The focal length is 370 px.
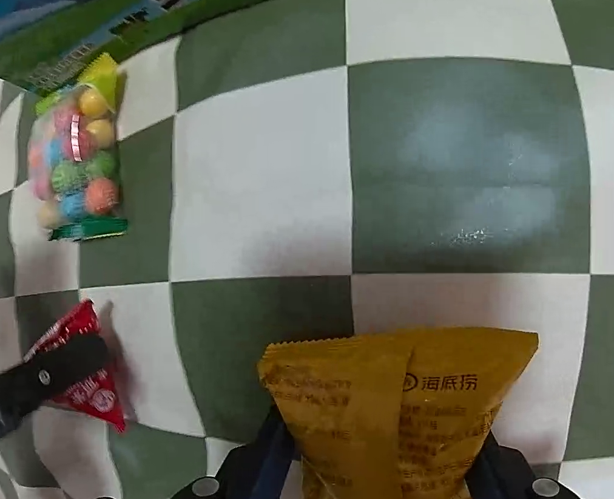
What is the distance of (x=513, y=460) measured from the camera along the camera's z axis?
0.071 m

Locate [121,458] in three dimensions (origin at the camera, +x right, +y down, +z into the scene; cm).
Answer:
(-10.2, 10.0, 15.6)

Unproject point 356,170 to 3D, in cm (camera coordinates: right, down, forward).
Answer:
(1.5, -2.6, 11.9)

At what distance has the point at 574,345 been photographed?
9.1 centimetres

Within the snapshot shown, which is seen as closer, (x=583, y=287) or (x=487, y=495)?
(x=487, y=495)

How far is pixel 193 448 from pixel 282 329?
70mm

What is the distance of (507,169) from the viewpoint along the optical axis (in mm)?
103

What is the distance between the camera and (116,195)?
159 millimetres

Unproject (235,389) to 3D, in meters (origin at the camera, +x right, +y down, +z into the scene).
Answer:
(-0.028, 0.051, 0.133)

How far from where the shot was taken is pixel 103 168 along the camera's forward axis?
0.513 feet

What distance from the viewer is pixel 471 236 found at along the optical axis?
0.107 meters

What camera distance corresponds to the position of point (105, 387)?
0.145 metres

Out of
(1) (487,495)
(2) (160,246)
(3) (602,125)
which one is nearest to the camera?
(1) (487,495)

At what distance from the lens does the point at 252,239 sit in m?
0.130

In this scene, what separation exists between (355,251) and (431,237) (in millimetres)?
24

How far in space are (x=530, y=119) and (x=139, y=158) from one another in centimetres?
15.6

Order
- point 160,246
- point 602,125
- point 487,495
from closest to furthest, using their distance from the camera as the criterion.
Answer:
point 487,495 < point 602,125 < point 160,246

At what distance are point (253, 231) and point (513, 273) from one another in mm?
86

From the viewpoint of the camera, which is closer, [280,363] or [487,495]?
[487,495]

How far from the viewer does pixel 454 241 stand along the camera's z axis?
0.108 metres

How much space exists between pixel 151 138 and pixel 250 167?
2.40 inches

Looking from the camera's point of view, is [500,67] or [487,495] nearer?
[487,495]

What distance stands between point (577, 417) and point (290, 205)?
0.387 feet
